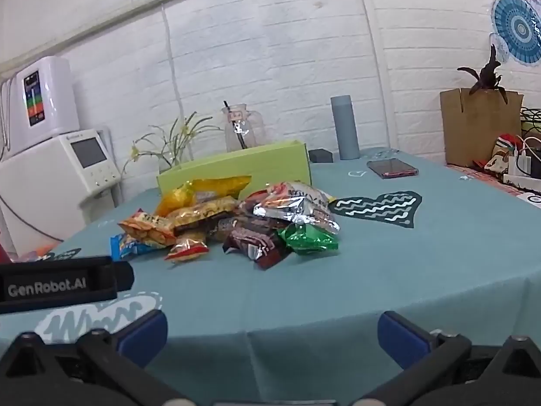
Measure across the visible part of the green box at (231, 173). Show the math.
Real span ≈ 28.6 cm
Opposite edges: (159, 187), (308, 160)
Span in pixels = √((308 − 159)² + (187 − 160)²) = 151 px
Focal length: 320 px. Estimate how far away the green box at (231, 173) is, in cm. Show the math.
Depth = focal length × real span ÷ span in pixels = 320 × 28.6 ÷ 151 = 60.6 cm
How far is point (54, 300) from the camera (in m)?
0.113
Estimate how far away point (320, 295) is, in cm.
27.4
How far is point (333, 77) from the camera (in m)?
0.975
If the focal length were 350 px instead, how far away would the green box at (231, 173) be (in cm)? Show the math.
Depth = focal length × real span ÷ span in pixels = 350 × 28.6 ÷ 151 = 66.3 cm
